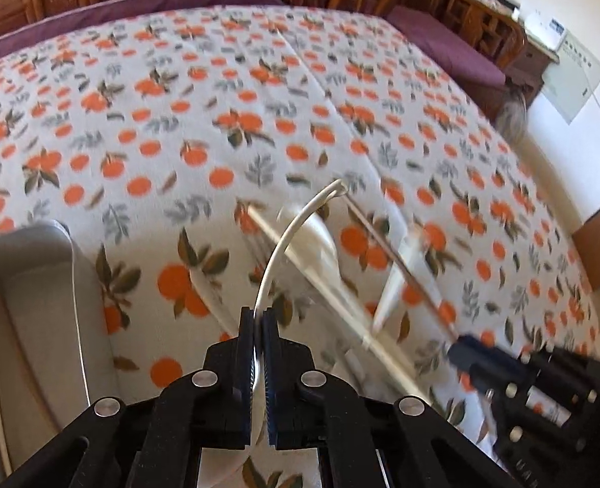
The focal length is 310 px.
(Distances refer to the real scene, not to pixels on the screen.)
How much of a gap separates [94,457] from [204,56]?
1.405 ft

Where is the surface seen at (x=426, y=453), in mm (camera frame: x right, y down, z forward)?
(30, 46, 55)

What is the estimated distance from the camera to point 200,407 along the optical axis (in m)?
0.071

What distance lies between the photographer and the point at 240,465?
0.156m

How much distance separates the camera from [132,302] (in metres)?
0.189

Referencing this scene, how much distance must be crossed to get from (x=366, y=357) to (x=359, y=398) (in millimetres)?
142

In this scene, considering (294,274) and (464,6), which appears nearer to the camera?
(294,274)

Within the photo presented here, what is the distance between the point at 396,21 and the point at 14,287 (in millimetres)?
1156

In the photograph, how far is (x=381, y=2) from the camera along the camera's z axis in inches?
23.65

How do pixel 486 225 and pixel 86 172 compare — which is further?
pixel 486 225

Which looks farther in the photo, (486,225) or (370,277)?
(486,225)

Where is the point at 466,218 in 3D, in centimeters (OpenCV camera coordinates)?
(17.6, -2.5, 29.7)

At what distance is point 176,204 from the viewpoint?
9.15 inches

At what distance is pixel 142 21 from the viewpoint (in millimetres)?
387

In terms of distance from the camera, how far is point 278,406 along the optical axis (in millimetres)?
72

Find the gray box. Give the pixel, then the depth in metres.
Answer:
[20,351], 0.146 metres

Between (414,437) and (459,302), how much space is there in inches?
8.61

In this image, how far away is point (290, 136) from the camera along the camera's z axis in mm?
295
